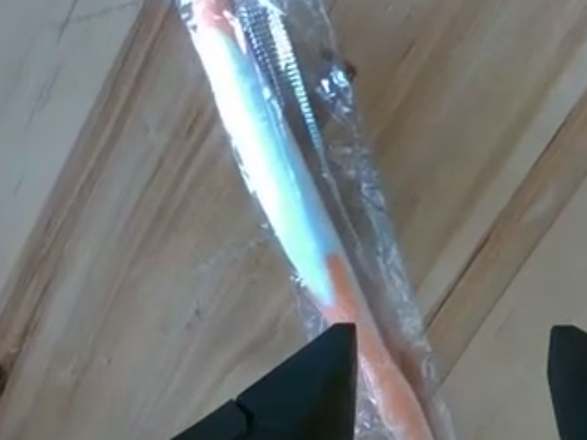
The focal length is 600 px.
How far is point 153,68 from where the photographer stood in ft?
0.43

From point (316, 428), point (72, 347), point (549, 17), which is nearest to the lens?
point (316, 428)

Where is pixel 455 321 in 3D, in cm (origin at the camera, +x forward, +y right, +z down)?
(13.9, 3.9, 2.5)

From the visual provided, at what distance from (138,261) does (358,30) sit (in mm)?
71

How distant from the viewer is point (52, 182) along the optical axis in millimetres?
139

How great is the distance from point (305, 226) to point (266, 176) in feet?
0.04

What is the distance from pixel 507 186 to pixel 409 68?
1.33 inches

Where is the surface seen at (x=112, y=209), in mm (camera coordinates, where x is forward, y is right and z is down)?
(140, -39, -2)

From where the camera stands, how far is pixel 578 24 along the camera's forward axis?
0.12 metres

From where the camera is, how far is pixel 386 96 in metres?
0.13

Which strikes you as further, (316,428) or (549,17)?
(549,17)

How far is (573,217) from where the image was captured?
0.424 feet

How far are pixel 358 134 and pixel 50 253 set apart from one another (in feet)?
0.24

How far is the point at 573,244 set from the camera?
13.1 centimetres

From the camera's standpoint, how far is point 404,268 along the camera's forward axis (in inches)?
5.37

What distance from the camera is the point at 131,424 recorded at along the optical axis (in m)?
0.15

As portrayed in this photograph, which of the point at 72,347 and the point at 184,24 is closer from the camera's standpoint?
the point at 184,24

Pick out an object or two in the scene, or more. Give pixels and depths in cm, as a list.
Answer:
- wrapped orange toothbrush (290, 193): 12.7 cm
